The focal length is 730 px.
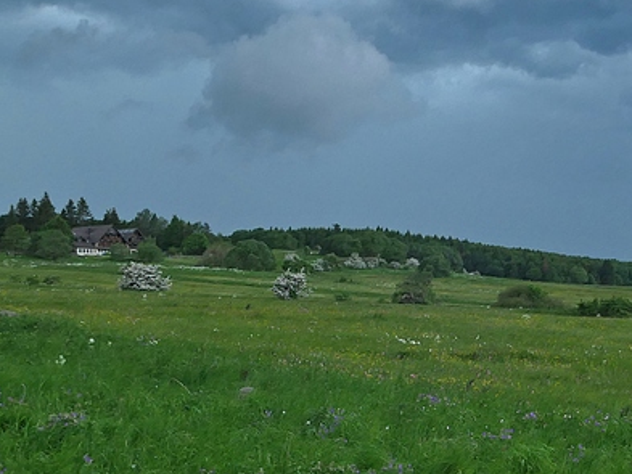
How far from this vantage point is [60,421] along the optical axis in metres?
9.09

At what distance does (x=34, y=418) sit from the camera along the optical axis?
9370 millimetres

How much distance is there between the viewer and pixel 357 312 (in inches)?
1743

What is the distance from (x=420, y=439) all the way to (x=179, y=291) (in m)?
57.9

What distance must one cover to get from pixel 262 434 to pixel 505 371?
36.5 feet

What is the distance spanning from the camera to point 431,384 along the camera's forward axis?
561 inches

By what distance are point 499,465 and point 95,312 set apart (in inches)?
1212

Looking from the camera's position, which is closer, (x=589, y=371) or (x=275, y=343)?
(x=589, y=371)

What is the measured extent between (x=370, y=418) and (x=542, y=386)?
23.4 feet

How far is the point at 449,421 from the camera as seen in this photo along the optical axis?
9.95m

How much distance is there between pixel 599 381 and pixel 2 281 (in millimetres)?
59535

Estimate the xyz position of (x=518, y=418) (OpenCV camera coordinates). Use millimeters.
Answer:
(2981, 2678, 10149)

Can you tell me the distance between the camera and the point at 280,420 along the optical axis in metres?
9.80

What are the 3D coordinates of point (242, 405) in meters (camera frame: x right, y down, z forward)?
(-0.99, 2.46, 10.57)

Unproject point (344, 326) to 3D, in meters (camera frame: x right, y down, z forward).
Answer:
(1.46, 4.11, 32.25)

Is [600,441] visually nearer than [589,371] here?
Yes

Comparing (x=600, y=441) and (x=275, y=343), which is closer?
(x=600, y=441)

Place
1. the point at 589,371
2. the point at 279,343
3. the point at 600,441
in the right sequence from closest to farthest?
1. the point at 600,441
2. the point at 589,371
3. the point at 279,343

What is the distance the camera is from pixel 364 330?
30620 millimetres

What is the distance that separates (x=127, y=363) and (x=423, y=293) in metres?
55.1

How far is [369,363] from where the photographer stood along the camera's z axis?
61.6ft

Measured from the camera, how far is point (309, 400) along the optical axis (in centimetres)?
1102

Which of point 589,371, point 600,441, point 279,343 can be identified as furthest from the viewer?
point 279,343
